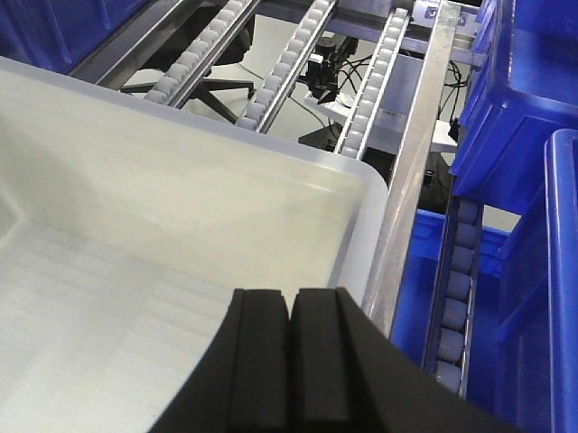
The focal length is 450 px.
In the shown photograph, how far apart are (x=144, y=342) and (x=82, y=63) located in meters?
0.424

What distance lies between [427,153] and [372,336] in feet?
1.577

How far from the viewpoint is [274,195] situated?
0.316 meters

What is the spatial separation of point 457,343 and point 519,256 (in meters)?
0.108

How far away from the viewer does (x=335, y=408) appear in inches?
2.97

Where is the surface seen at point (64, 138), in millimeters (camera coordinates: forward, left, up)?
(354, 176, 51)

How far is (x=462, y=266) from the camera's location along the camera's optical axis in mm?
502

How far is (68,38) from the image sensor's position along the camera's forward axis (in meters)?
0.606

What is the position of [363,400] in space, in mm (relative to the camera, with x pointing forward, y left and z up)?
(75, -12, -32)

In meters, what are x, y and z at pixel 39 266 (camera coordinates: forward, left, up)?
(0.440, 0.243, -0.061)

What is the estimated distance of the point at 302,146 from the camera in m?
0.293

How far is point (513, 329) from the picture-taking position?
0.407m

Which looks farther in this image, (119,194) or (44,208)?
(44,208)

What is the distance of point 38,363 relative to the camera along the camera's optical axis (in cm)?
38.5

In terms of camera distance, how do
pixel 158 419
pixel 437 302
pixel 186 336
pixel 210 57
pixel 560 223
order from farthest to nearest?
pixel 210 57 > pixel 437 302 > pixel 186 336 > pixel 560 223 > pixel 158 419

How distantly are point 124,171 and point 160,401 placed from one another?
189 millimetres

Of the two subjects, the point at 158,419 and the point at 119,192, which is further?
the point at 119,192

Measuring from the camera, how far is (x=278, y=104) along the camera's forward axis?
25.52 inches

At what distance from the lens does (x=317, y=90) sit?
46.88 inches

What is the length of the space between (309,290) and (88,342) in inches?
13.99

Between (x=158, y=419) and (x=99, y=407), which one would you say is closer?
(x=158, y=419)

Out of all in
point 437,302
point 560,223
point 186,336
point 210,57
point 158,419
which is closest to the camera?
point 158,419

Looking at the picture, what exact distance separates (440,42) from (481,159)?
33.0 cm
